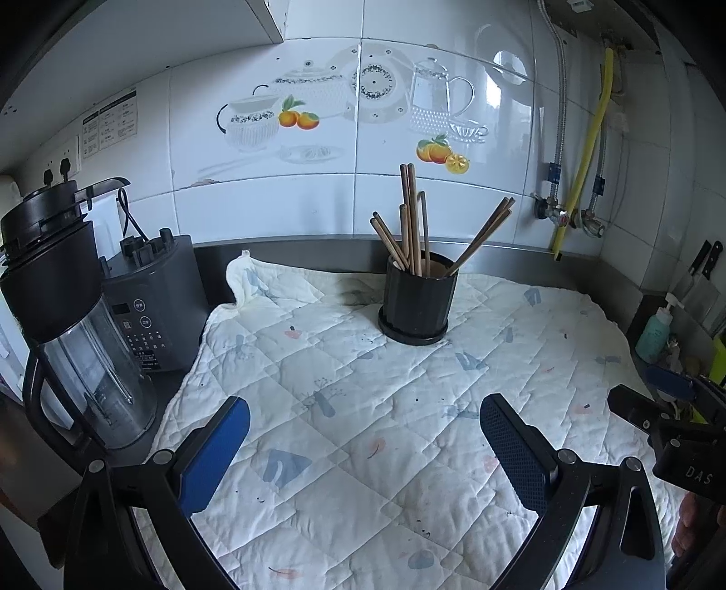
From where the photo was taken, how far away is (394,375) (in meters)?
0.35

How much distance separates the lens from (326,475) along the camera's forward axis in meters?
0.23

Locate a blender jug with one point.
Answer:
(81, 344)

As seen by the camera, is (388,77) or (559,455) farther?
(388,77)

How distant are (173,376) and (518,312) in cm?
60.2

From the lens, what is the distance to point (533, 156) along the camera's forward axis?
40.2 centimetres

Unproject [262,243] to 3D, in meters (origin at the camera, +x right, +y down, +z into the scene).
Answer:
(-0.168, -0.121, 0.432)

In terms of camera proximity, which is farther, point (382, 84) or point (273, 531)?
point (382, 84)

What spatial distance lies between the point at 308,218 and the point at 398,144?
19.5 cm

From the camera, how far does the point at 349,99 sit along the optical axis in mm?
338

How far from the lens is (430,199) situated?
0.45 m

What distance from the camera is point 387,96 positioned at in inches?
13.34

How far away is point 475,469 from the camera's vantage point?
0.783ft

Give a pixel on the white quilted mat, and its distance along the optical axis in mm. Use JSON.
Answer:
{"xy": [363, 430], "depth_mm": 281}

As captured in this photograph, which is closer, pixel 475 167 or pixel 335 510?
pixel 335 510

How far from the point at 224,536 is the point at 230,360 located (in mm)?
239

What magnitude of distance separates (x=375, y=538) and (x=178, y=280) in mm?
373

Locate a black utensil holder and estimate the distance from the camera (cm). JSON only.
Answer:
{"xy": [418, 301], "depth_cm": 37.2}

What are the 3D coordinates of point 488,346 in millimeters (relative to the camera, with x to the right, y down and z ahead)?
(197, 48, 408)

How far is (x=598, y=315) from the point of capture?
0.46 metres
